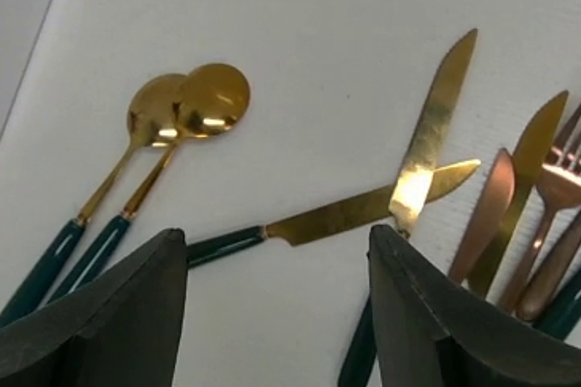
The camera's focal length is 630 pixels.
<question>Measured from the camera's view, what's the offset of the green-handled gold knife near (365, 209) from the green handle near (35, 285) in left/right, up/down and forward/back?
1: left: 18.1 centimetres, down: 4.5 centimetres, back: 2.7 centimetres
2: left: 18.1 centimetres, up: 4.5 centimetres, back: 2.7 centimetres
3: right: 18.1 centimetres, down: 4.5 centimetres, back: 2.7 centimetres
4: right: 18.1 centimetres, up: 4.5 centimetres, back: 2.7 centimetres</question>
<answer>4</answer>
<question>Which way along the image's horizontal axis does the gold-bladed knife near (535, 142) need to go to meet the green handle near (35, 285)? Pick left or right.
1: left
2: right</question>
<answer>1</answer>
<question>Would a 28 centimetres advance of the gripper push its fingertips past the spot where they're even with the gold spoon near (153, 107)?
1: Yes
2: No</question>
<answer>1</answer>
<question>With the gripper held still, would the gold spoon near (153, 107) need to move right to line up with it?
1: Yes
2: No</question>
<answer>1</answer>
